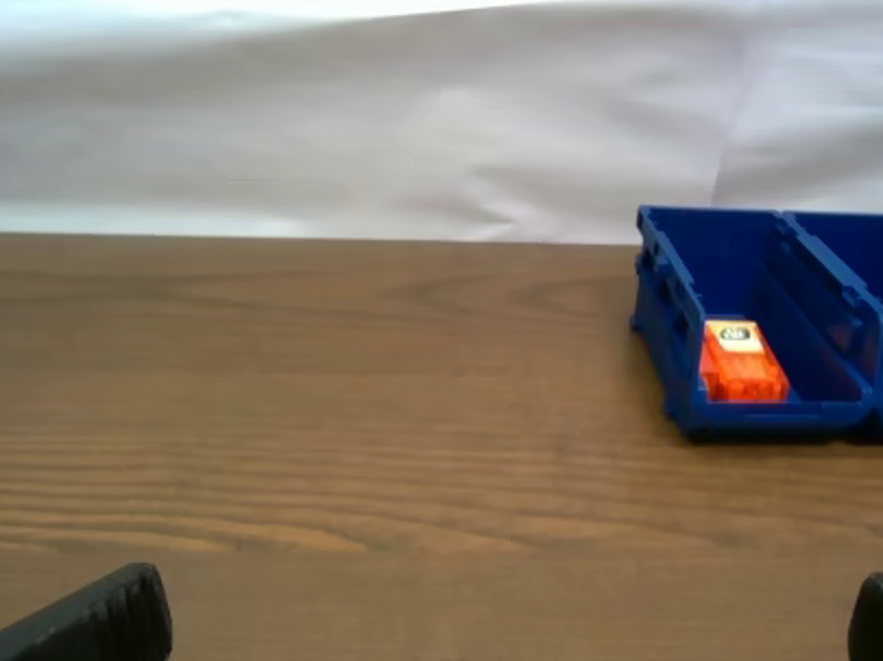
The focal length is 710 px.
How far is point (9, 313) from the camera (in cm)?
49.6
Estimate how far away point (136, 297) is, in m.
0.522
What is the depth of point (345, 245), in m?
0.618
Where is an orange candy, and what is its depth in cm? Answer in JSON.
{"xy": [742, 361], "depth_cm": 40.1}
